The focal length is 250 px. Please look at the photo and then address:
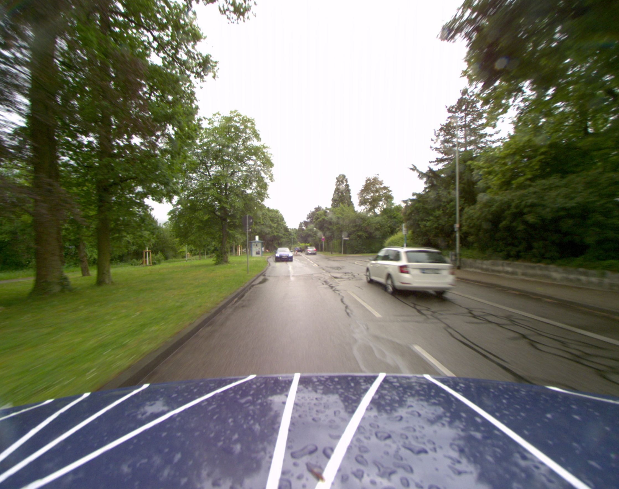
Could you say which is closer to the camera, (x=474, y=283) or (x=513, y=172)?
(x=474, y=283)

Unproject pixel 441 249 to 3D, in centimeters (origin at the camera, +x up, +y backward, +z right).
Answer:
(-41, -1906, 963)

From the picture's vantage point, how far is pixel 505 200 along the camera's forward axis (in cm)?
1076

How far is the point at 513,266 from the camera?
1160 cm

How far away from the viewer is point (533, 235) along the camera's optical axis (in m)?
10.4

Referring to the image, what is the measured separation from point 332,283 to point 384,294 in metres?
2.74

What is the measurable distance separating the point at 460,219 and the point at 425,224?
6.89 ft

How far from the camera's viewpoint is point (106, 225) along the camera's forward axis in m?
10.2

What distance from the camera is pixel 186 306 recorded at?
6261 millimetres

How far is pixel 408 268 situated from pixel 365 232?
109 ft

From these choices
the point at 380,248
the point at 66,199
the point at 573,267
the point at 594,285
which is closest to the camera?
the point at 66,199

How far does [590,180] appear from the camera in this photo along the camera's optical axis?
1024 centimetres

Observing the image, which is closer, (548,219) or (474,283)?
(474,283)

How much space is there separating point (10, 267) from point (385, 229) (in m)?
42.1

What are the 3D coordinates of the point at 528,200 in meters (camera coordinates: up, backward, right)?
(1.62, -9.88, 8.15)

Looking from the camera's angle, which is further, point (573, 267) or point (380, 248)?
point (380, 248)

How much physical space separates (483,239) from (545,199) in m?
3.44

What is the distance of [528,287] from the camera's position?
9.76 metres

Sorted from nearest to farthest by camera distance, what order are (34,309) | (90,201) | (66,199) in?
(66,199)
(34,309)
(90,201)

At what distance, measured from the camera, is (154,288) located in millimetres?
9375

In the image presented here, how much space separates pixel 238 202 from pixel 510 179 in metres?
19.1

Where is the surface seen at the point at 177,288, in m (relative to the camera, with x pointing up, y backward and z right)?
(-1.61, -8.97, -4.87)

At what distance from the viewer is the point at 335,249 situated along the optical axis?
50.8 meters
